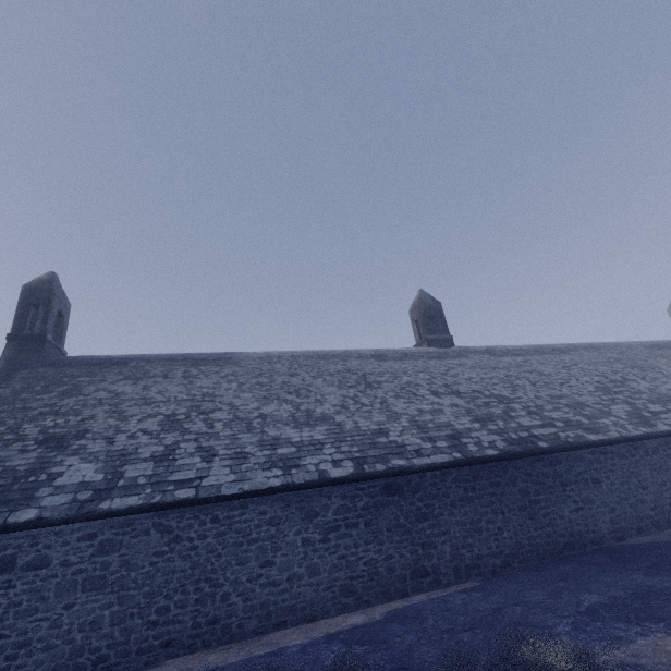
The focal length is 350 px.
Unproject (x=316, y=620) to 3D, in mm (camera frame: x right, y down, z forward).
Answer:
(-423, 6342, 7604)

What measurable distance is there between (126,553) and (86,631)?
4.38 feet

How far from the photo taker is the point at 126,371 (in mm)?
13534

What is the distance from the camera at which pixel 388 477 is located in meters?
9.39

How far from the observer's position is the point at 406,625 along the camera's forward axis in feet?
21.9

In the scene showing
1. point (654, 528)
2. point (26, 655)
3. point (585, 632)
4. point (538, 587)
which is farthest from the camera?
point (654, 528)

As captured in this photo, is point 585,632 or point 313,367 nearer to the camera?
point 585,632

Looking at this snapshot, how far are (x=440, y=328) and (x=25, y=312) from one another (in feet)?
64.8

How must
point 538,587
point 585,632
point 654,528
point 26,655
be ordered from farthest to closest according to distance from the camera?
point 654,528 → point 538,587 → point 26,655 → point 585,632

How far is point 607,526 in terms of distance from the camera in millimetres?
10471

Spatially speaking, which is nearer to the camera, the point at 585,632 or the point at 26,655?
the point at 585,632

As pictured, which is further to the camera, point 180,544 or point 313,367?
point 313,367

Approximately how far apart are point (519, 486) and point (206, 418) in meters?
9.70

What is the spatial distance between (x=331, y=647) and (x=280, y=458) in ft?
13.8

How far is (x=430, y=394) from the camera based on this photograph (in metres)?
13.9

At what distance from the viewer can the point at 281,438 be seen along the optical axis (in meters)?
10.2

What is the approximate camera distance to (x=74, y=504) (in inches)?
290

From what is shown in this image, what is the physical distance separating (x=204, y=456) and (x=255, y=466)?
1.43m

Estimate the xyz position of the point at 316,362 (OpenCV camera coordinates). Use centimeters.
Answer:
(-90, 132, 1647)

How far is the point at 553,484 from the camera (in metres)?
10.6

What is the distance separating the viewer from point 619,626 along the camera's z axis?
5.49 m

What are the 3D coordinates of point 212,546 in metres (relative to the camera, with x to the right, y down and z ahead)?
(-2.74, 4.74, 7.69)

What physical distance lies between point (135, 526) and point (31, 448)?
13.2 feet
